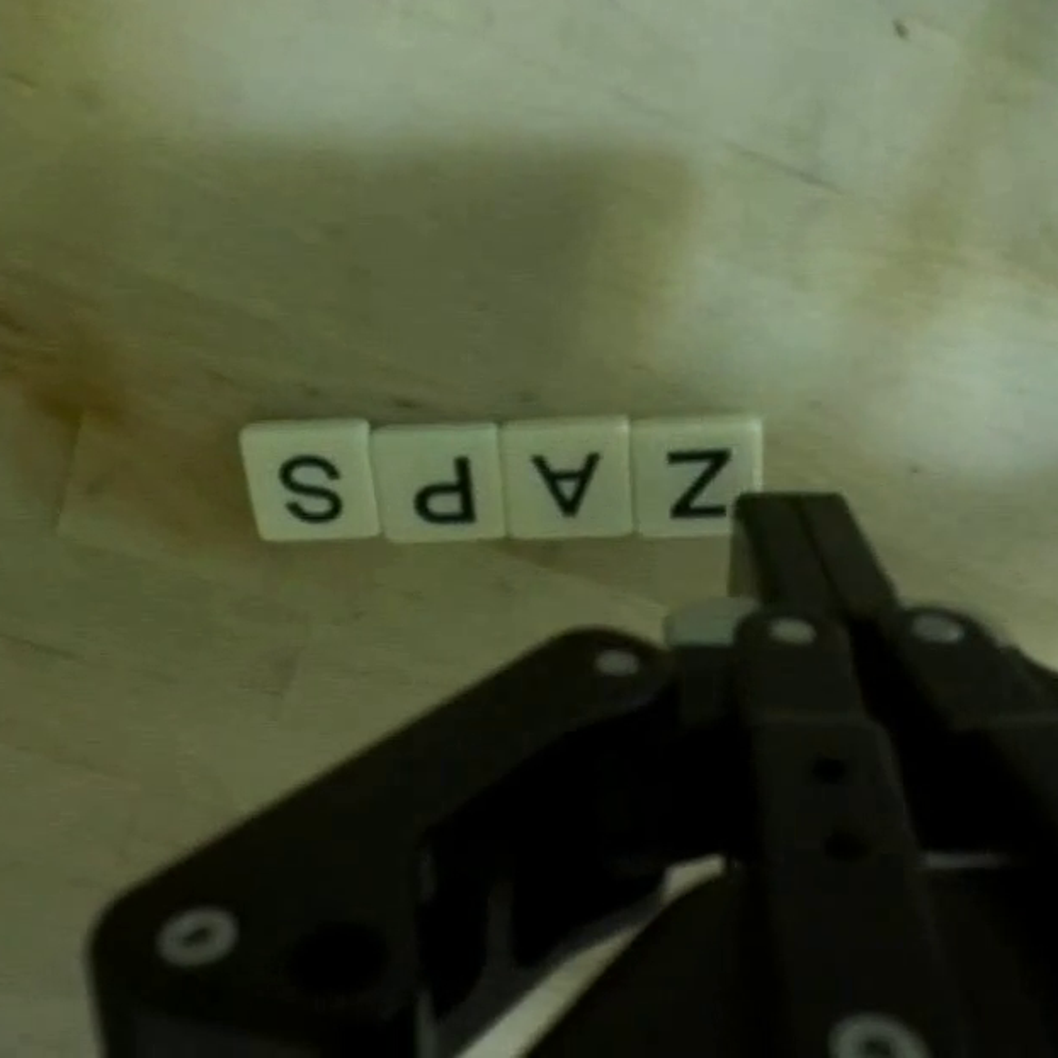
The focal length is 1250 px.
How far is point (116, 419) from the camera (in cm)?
18.3
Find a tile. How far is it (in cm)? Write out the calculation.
Location: (568, 456)
Opposite edges: (503, 480), (629, 476)
Apparent size = sqrt((629 - 503)^2 + (480 - 476)^2) = 126 px
True size ≈ 1.9 cm
Depth = focal length * true size / apparent size = 1250 * 1.9 / 126 = 18.8 cm
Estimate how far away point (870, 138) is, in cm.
16.1
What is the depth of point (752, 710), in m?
0.11
